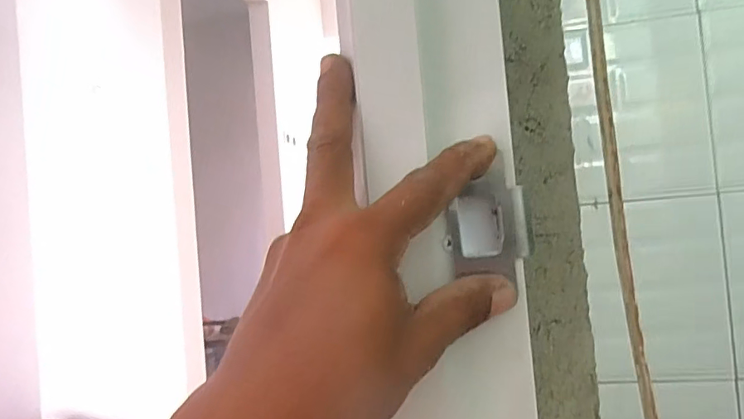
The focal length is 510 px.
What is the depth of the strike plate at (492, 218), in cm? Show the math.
Endpoints: (500, 151), (495, 274)
Actual size: about 6.0 cm
Size in the image = sqrt((500 - 495)^2 + (274 - 151)^2) = 123 px
Distance from the camera = focal length * actual size / size in the image = 510 * 6.0 / 123 = 24.9 cm
